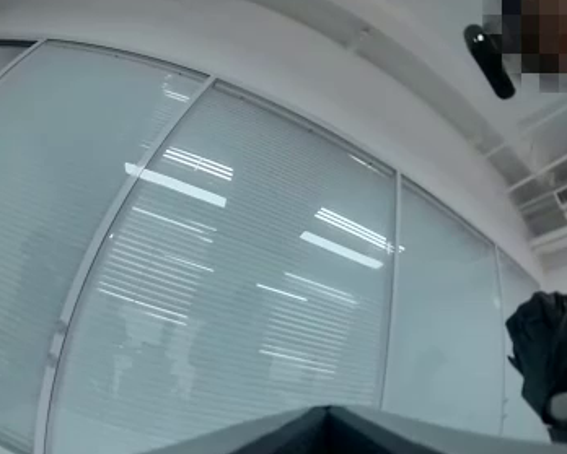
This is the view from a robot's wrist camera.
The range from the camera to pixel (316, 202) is 126.9 centimeters.
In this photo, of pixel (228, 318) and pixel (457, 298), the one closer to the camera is pixel (228, 318).
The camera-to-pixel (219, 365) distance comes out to 76.3 centimeters.
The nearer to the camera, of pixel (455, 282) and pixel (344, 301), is pixel (344, 301).
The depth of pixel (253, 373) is 78.6 centimeters.
